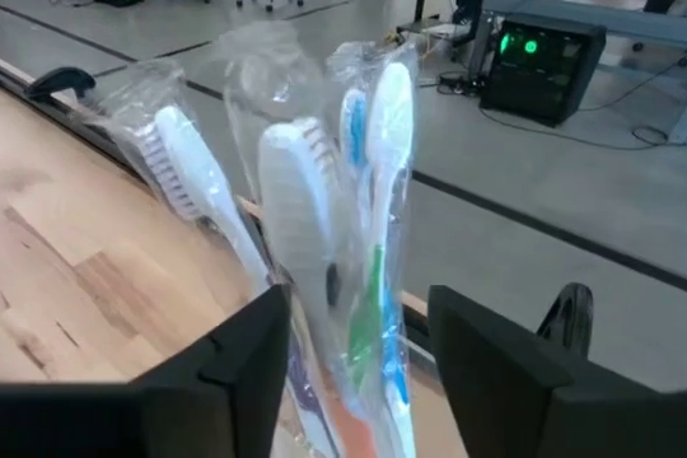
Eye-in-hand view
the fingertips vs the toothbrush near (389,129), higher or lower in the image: lower
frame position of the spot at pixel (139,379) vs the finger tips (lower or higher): lower
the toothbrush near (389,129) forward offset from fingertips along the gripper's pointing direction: 1.1 inches
